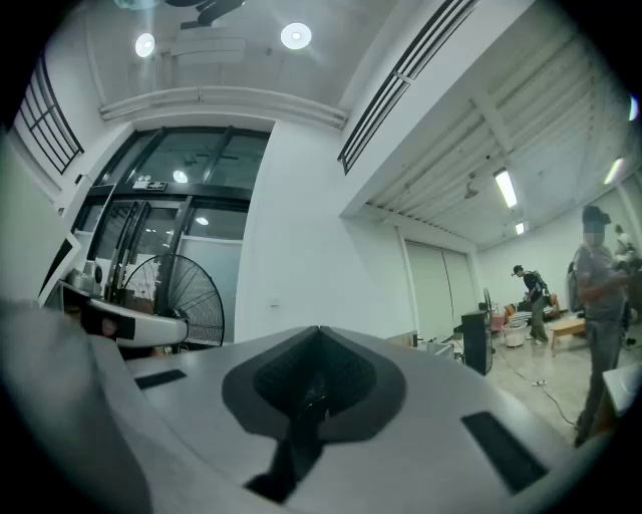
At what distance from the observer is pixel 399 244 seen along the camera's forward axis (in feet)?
7.67

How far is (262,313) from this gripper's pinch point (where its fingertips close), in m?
1.47

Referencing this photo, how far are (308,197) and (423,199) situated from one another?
71.31 inches

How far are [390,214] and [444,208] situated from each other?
1094 millimetres

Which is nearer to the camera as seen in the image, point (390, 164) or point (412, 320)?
point (390, 164)

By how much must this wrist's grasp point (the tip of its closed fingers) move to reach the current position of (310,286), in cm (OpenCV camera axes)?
(-10.9, 29.9, 150.1)

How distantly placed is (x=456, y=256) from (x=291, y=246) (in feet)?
14.97

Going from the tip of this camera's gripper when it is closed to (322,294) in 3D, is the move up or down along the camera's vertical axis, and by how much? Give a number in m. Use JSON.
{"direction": "down", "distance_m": 0.393}

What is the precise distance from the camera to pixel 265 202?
5.747 ft

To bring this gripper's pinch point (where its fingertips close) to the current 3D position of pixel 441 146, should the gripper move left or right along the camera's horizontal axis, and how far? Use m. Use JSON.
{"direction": "right", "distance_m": 1.326}

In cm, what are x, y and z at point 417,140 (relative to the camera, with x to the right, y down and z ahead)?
(82.2, -97.0, 97.3)

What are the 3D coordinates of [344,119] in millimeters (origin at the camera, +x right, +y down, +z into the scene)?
(516, -2956, 2667)

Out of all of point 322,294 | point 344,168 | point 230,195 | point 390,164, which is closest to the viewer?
point 390,164

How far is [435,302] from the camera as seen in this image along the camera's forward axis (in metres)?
2.54

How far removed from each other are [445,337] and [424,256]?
5.907 ft

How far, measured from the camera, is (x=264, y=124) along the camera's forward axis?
2.50m

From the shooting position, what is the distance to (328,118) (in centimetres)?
266.2

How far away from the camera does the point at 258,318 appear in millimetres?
1325

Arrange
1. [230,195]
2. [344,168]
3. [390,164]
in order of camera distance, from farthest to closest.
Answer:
[344,168], [230,195], [390,164]

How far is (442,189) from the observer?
1.80 metres

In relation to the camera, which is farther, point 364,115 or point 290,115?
point 290,115

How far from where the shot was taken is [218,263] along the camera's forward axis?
163.5 centimetres

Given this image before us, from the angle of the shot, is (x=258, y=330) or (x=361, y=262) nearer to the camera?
(x=258, y=330)

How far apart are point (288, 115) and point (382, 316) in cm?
407.2

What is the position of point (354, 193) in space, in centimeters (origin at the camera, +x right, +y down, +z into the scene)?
(40.0, -72.7, 171.2)

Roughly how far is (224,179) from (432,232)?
4118 millimetres

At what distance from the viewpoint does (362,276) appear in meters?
1.87
